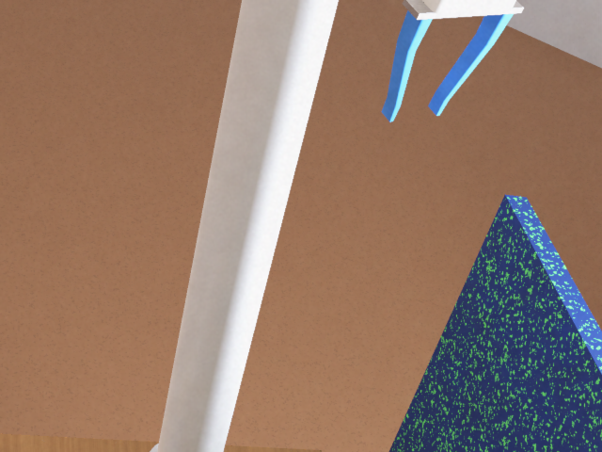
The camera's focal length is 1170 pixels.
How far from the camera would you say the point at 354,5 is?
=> 3.52 meters.
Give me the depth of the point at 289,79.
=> 0.57 meters.
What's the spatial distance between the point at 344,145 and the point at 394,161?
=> 0.13 meters.
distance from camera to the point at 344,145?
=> 2.83 meters.
